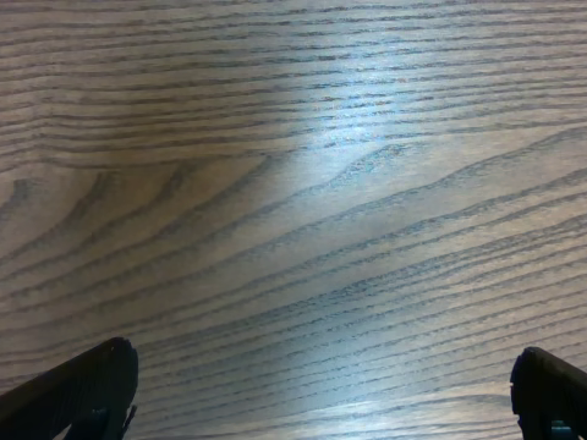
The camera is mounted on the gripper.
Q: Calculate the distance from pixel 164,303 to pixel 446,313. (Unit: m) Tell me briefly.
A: About 0.125 metres.
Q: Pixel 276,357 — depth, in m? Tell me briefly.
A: The depth is 0.179 metres.
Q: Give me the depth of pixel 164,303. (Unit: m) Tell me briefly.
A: Pixel 164,303 sits about 0.171 metres away.
